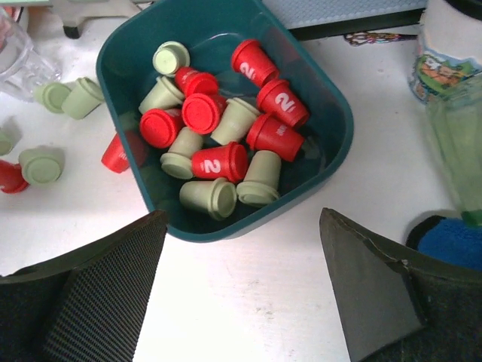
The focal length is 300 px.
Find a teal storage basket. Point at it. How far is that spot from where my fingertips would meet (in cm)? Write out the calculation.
Where the fingertips would meet: at (231, 218), depth: about 14.9 cm
Teal storage basket: at (212, 26), depth: about 32.8 cm
Forward = object depth - fingertip depth = 32.8 - 14.9 = 17.9 cm
Right of the fingertips: about -2.9 cm
Down from the fingertips: about -19.2 cm
Straight-line distance = sqrt(forward^2 + right^2 + down^2) = sqrt(17.9^2 + (-2.9)^2 + (-19.2)^2) = 26.4 cm
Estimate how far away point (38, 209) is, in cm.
32.3
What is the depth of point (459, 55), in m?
0.20
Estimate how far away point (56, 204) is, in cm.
31.9
